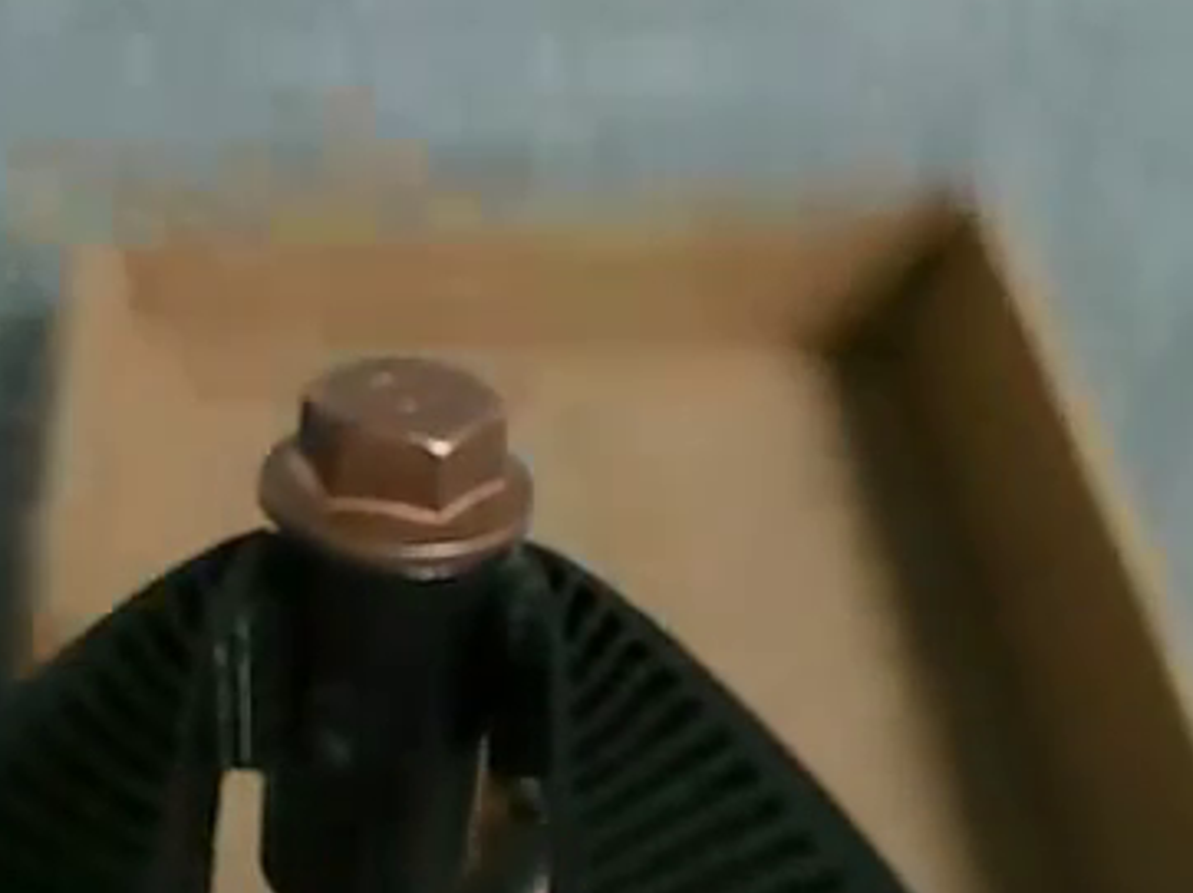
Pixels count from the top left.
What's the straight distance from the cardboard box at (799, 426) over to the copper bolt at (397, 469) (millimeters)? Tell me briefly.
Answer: Somewhere around 169 millimeters.
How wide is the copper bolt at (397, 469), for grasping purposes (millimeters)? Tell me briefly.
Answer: About 20 millimeters.
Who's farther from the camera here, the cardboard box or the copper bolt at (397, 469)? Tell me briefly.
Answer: The cardboard box.
